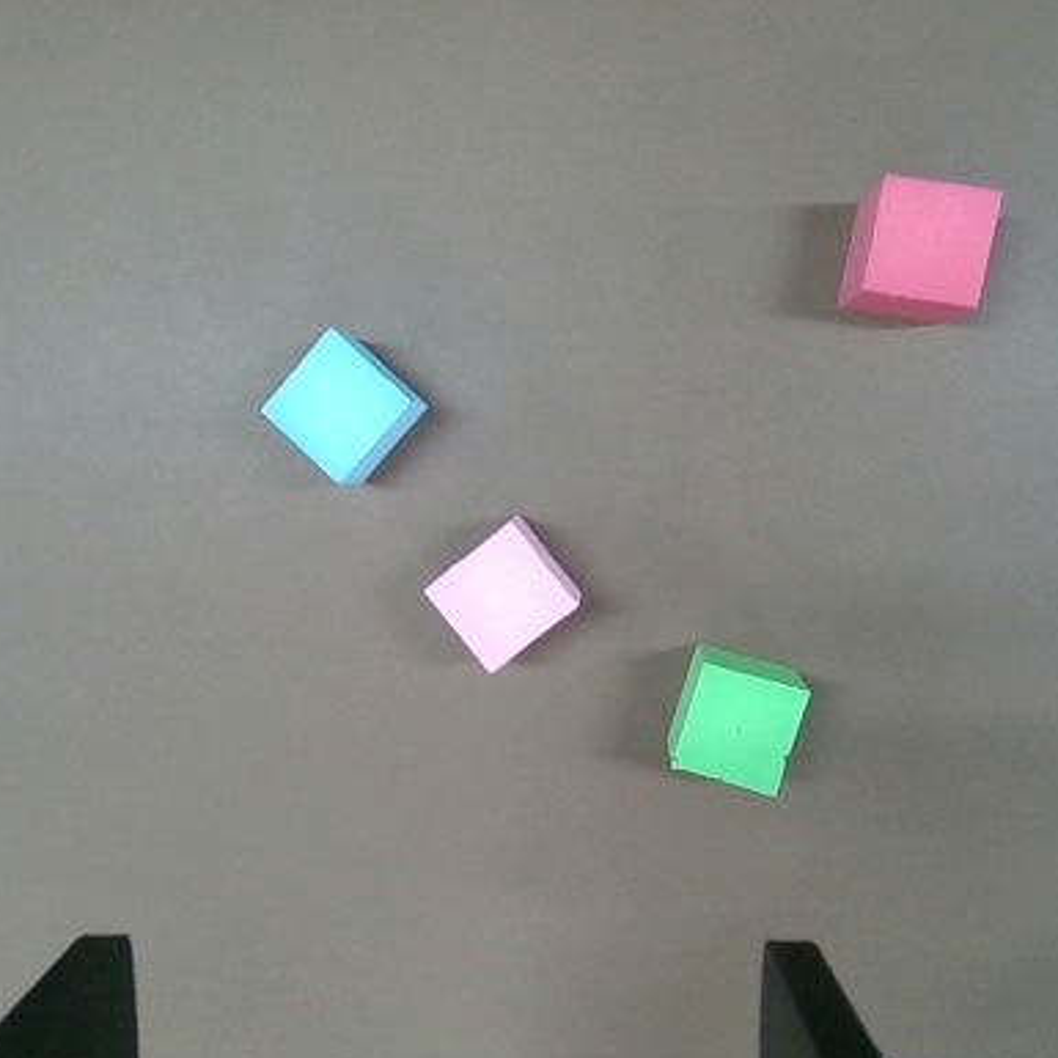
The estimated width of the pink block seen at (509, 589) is 66 mm.
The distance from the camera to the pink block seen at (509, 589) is 580 mm.
